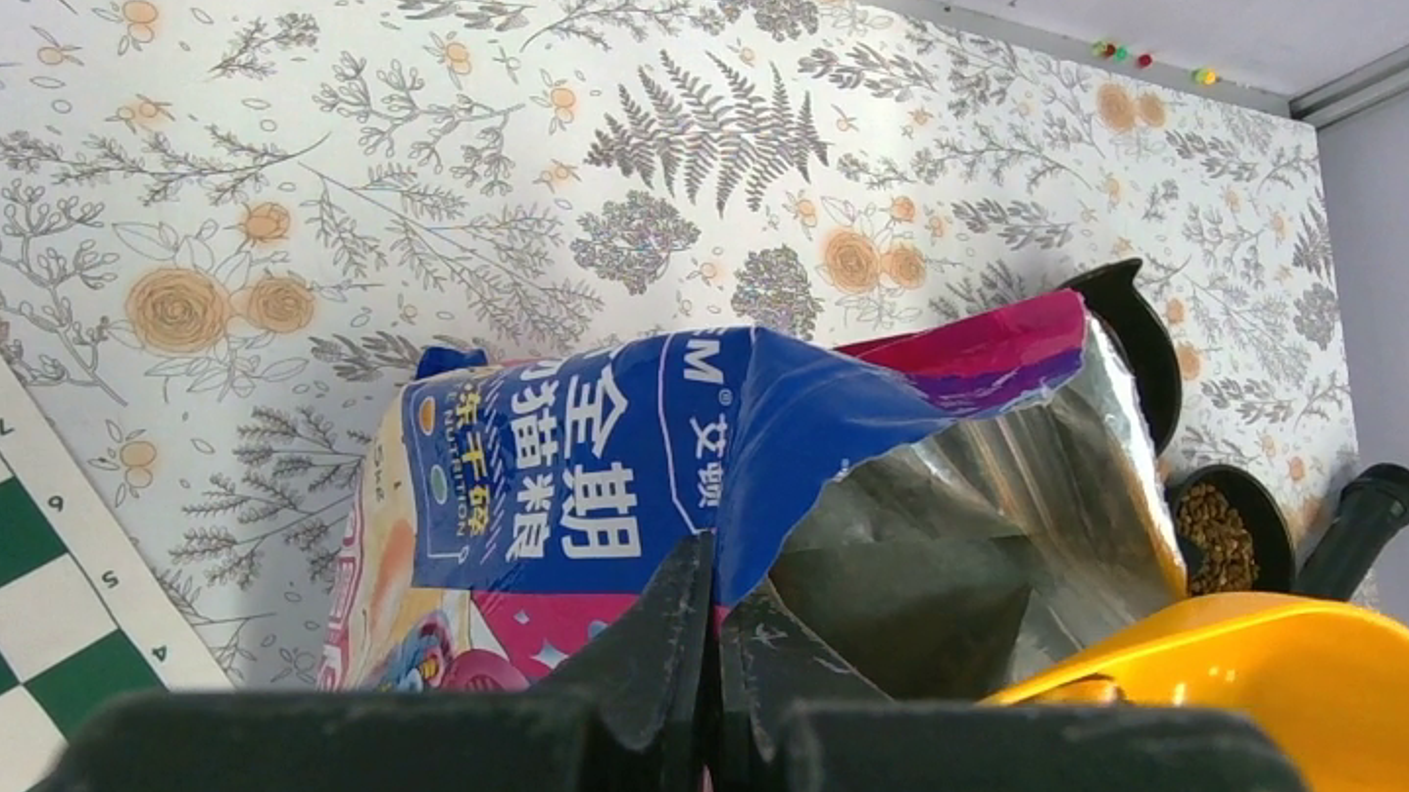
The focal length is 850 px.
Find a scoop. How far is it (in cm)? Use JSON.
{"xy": [1404, 716], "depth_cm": 15.7}
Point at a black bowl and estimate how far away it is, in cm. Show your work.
Pixel: (1104, 285)
Edges: (1097, 270), (1181, 410)
Apparent size = √((1181 − 1097)² + (410 − 270)²) = 163 px
Real size ≈ 11.0 cm
Depth = focal length × real size / apparent size = 850 × 11.0 / 163 = 57.4 cm
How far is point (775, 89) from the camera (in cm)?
51.7
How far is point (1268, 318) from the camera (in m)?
0.688
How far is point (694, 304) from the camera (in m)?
0.475
